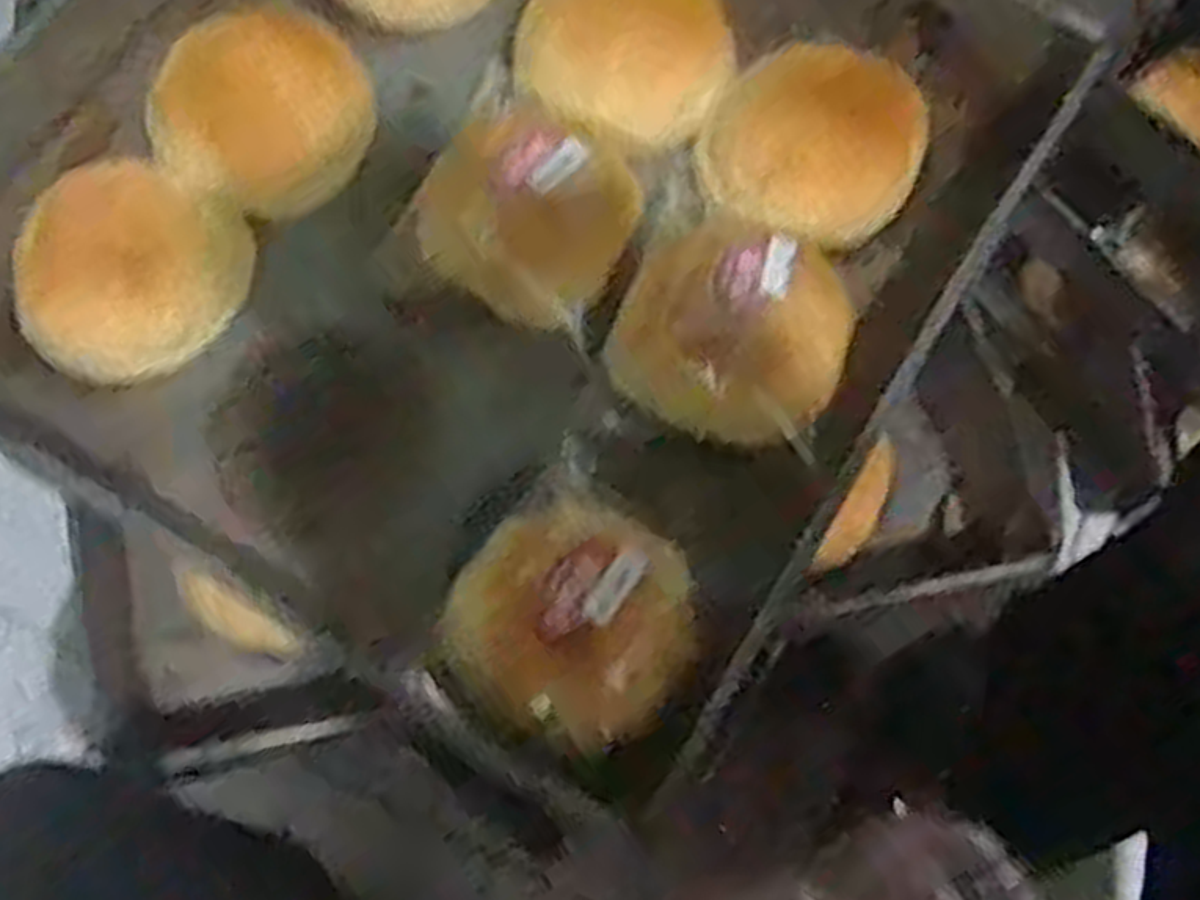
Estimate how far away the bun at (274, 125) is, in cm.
56.4
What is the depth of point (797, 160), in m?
0.539
